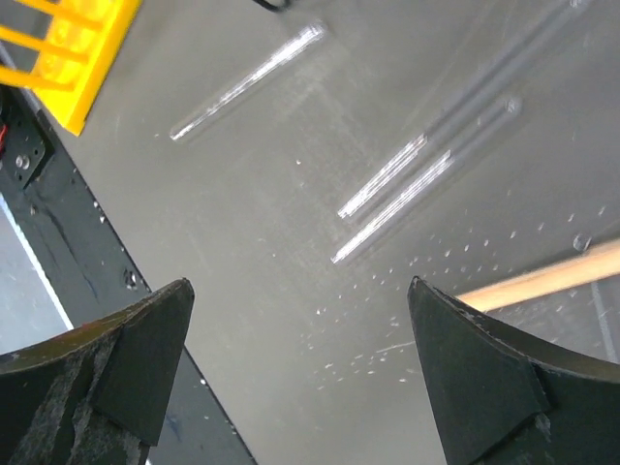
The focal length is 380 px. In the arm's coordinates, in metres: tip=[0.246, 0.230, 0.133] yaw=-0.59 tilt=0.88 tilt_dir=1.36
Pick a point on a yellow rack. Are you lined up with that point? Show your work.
Yellow rack: pixel (78, 48)
Going straight down, the gripper lands at: (374, 252)
Error right in the picture ~ -0.273 m
Error up in the picture ~ 0.174 m
Picture right, in the arm's axes = (cos(yaw), sin(yaw)) = (cos(-0.59), sin(-0.59)) = (0.831, -0.556)
Picture up, in the arm's axes = (-sin(yaw), cos(yaw)) = (0.556, 0.831)
Move = error right * picture right + error up * picture up = -0.273 * (0.831, -0.556) + 0.174 * (0.556, 0.831) = (-0.130, 0.296) m
New position = tip + move = (0.246, 0.230) + (-0.130, 0.296) = (0.116, 0.526) m
Length of the move = sqrt((-0.130)**2 + 0.296**2) = 0.323 m
Lined up (within 0.02 m)? 0.323 >= 0.02, so no
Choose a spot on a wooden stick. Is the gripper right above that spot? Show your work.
Wooden stick: pixel (599, 263)
Going straight down, the gripper lands at: (374, 252)
Error right in the picture ~ 0.123 m
Error up in the picture ~ 0.003 m
Picture right, in the arm's axes = (cos(yaw), sin(yaw)) = (cos(-0.59), sin(-0.59)) = (0.831, -0.556)
Picture up, in the arm's axes = (-sin(yaw), cos(yaw)) = (0.556, 0.831)
Move = error right * picture right + error up * picture up = 0.123 * (0.831, -0.556) + 0.003 * (0.556, 0.831) = (0.104, -0.066) m
New position = tip + move = (0.246, 0.230) + (0.104, -0.066) = (0.350, 0.164) m
Length of the move = sqrt(0.104**2 + (-0.066)**2) = 0.123 m
Lined up (within 0.02 m)? 0.123 >= 0.02, so no
